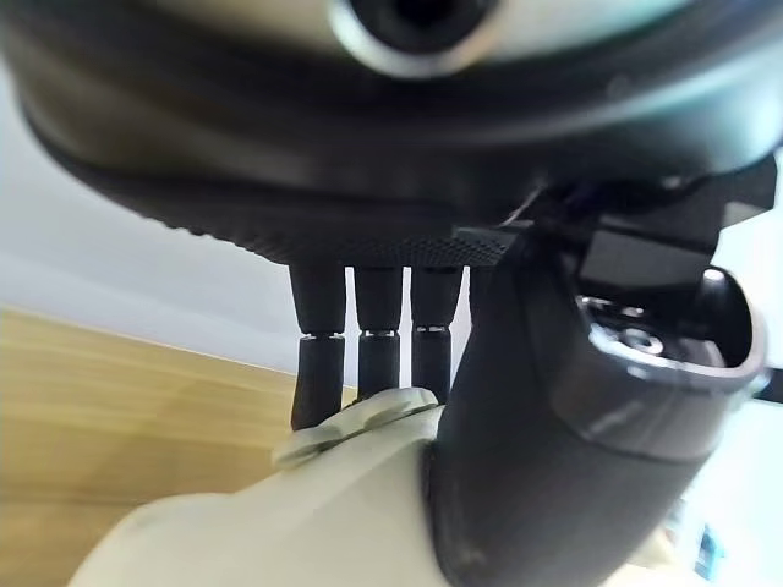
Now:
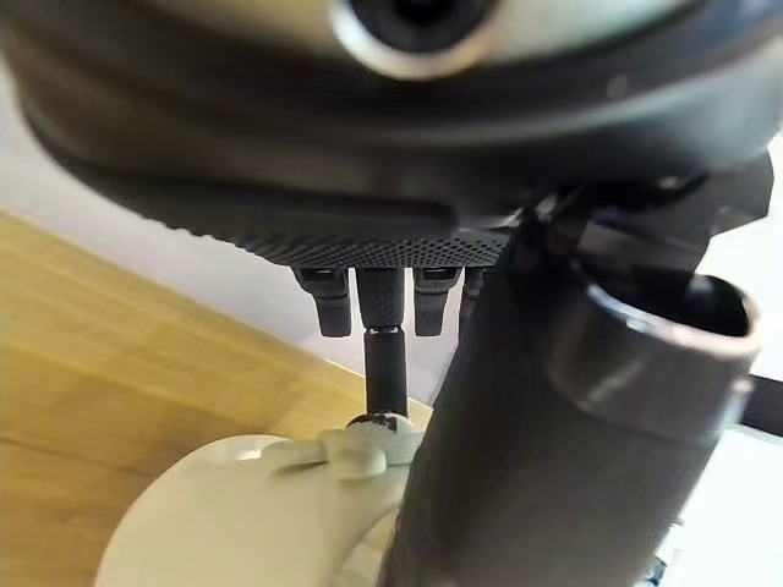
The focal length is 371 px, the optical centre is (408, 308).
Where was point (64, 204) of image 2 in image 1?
[204, 312]
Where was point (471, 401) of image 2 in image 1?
on the gripper
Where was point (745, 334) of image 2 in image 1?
on the gripper
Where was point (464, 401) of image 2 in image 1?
on the gripper
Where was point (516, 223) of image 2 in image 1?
on the gripper
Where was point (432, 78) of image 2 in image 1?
on the gripper
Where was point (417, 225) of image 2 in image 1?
on the gripper
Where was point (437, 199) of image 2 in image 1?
on the gripper
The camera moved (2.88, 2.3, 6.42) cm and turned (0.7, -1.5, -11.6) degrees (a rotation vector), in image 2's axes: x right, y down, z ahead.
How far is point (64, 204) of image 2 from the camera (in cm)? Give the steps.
Same point in image 1: (204, 312)
Lens distortion: small
With the camera's turn undone = (204, 312) rotated by (-0.7, 1.5, 11.6) degrees = (219, 277)
Disparity in x = 219 − 64 = 155 px
Pixels from centre = 219 − 408 = -189 px
Depth = (focal length × move right − pixels from centre × move ahead) ÷ disparity = (371 × 2.88 − (-189) × 6.42) ÷ 155 = (1068.48 − (-1213.38)) ÷ 155 = 2281.86 ÷ 155 = 14.7 cm
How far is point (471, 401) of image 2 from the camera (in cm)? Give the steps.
Same point in image 1: it moves with the camera, so can't triangulate
Depth by eye ≈ 6.7 cm
